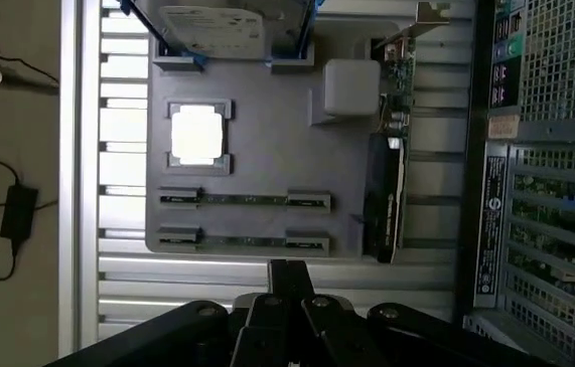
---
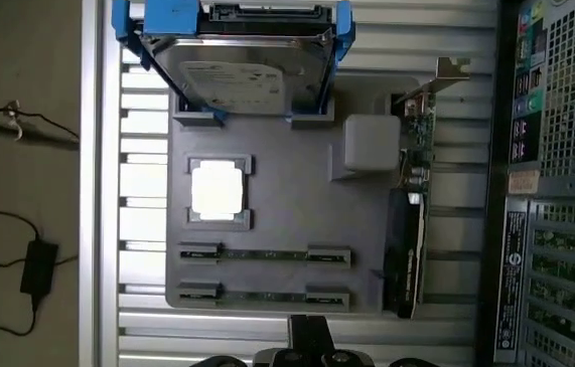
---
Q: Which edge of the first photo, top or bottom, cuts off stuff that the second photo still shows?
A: top
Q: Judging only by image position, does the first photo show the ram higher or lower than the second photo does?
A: higher
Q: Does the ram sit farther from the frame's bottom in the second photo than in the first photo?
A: no
